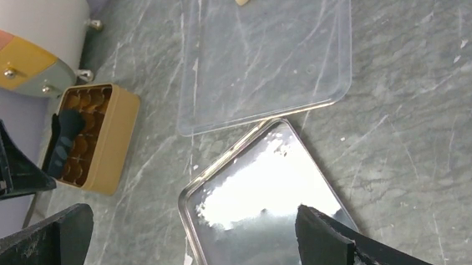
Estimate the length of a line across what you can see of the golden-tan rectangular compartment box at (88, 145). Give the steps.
Physical size ≈ 18.0 cm
Edges: (77, 187), (105, 83)
Size in the image = √((105 - 77)² + (187 - 83)²) = 108 px
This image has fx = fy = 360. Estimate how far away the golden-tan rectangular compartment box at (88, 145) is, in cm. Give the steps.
Distance from the camera = focal length · physical size / size in the image = 360 · 18.0 / 108 = 60.0 cm
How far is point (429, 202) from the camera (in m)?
0.303
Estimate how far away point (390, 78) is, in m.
0.351
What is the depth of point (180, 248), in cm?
47.7
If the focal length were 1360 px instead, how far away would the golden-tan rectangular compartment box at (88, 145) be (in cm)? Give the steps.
Distance from the camera = focal length · physical size / size in the image = 1360 · 18.0 / 108 = 226.7 cm
